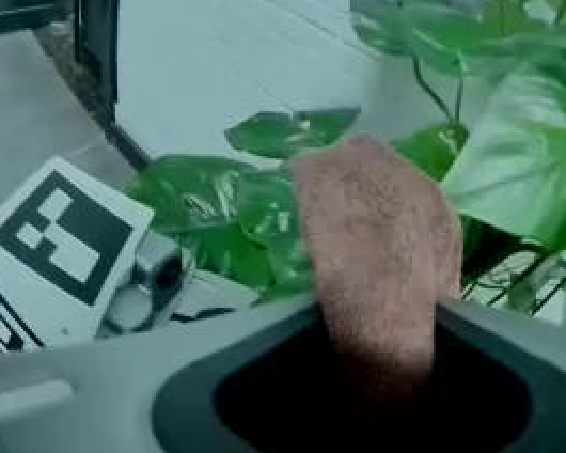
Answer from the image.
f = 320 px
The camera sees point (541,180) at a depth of 4.0 inches.
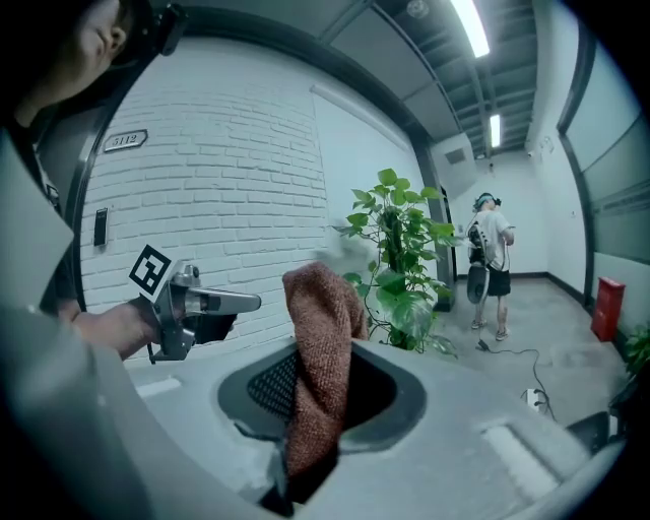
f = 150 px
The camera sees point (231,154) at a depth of 24.3 inches.
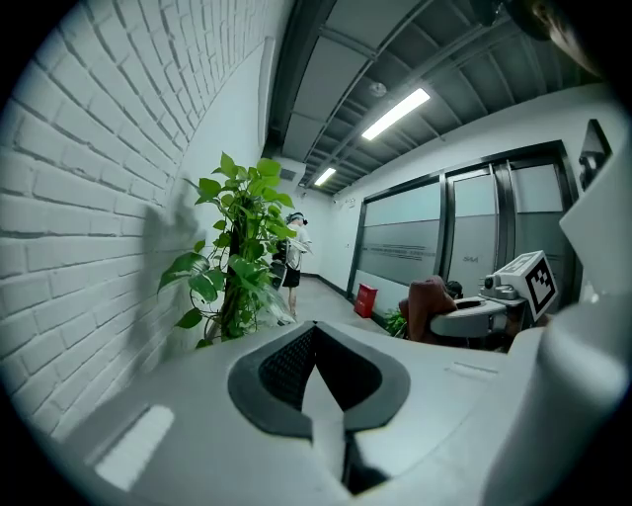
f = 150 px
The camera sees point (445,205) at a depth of 65.7 inches.
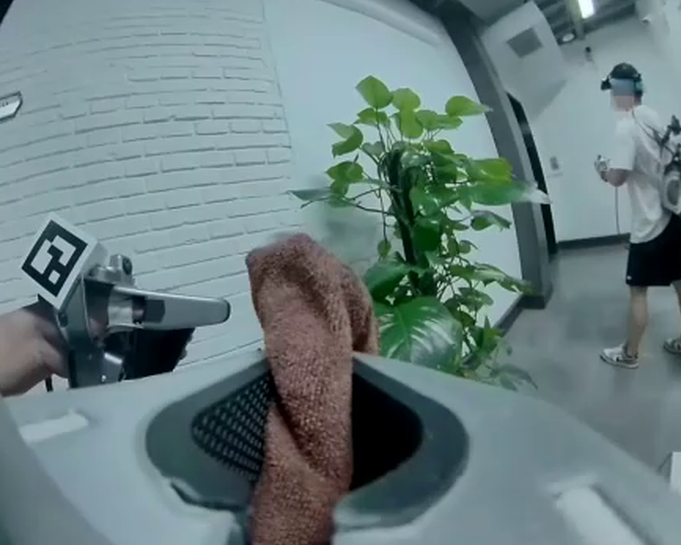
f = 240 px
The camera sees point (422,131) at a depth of 28.0 inches.
